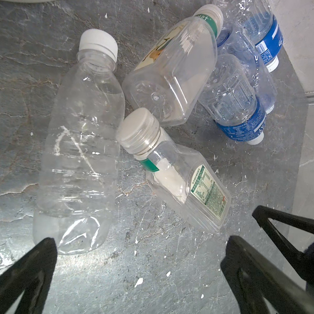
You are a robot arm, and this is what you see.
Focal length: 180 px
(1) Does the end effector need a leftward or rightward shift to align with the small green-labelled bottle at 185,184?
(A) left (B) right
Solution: (B) right
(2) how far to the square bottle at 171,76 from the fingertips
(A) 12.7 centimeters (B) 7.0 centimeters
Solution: (A) 12.7 centimeters
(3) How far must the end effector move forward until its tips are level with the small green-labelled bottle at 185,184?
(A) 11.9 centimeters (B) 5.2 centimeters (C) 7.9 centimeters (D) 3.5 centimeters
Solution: (C) 7.9 centimeters
